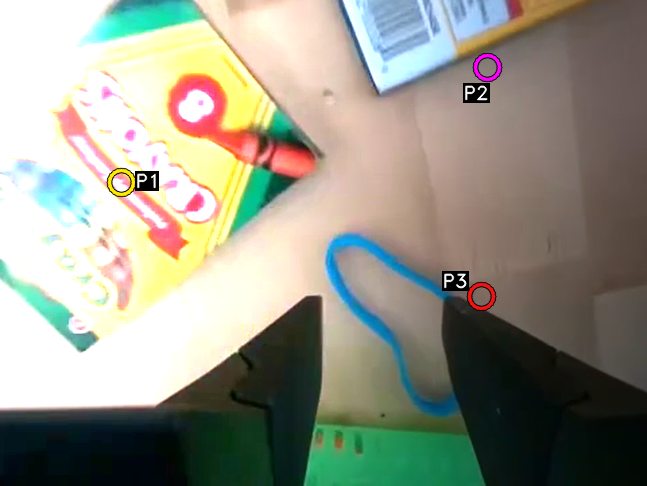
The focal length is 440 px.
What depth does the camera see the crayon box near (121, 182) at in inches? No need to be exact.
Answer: 5 inches
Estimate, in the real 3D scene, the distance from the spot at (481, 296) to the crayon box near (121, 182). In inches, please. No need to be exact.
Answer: 5 inches
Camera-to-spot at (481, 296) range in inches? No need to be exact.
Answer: 6 inches
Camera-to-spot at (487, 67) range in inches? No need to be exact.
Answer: 5 inches
